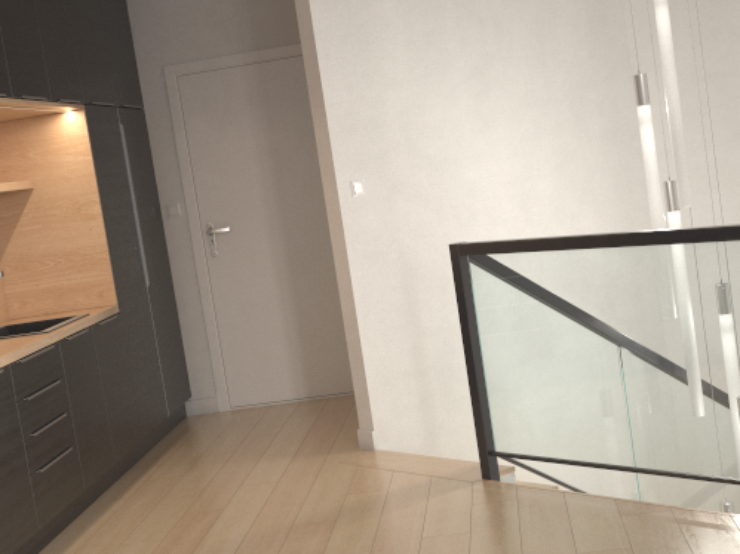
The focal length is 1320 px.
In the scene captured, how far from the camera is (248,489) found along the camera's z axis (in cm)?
596

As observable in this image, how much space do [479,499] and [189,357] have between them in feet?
10.7

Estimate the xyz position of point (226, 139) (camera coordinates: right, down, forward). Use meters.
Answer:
(-0.87, -0.82, 7.90)

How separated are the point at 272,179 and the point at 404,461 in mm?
2449

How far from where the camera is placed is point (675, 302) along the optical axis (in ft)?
15.3

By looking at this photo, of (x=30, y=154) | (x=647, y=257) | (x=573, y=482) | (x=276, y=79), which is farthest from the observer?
(x=276, y=79)

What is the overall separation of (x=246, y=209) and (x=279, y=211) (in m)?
0.20

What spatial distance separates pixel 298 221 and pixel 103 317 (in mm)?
1736

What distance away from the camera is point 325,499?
5.57 metres

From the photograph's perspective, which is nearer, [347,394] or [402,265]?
[402,265]

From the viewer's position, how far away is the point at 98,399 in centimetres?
628

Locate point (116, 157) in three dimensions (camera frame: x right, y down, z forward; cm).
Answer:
(-139, -65, 717)

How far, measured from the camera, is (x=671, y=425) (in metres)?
4.77

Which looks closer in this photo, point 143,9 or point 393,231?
point 393,231

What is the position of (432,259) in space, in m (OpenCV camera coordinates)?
(0.31, -0.08, 6.64)

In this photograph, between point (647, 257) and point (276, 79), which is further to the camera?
point (276, 79)

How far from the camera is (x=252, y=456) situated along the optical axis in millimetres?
6634

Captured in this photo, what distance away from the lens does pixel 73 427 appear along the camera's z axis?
5.87 m

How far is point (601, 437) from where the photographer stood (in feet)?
16.5

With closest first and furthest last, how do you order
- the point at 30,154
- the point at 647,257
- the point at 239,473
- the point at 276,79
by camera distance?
the point at 647,257
the point at 239,473
the point at 30,154
the point at 276,79

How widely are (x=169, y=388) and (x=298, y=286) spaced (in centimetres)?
101

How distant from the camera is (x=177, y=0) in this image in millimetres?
7840

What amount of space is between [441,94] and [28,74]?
6.76 ft
